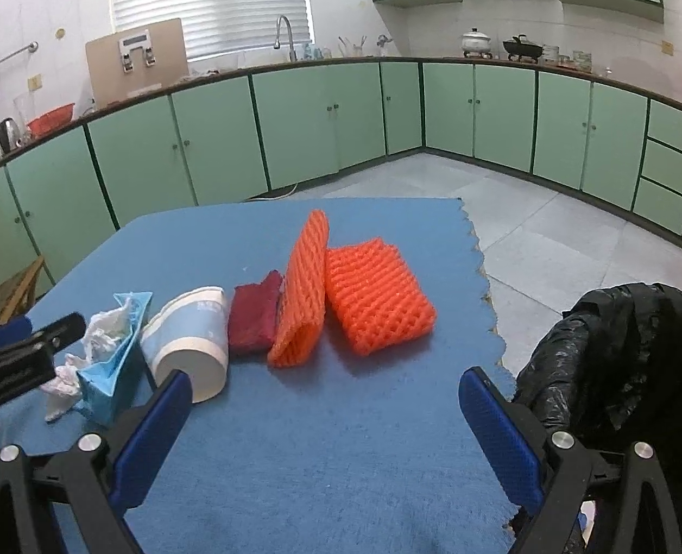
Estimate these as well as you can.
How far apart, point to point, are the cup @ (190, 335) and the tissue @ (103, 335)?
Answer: Roughly 86 millimeters.
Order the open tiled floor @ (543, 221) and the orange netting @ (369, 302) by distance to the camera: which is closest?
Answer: The orange netting.
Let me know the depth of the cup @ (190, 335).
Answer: Roughly 192 millimeters.
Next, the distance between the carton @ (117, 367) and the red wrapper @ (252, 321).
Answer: Roughly 109 millimeters.
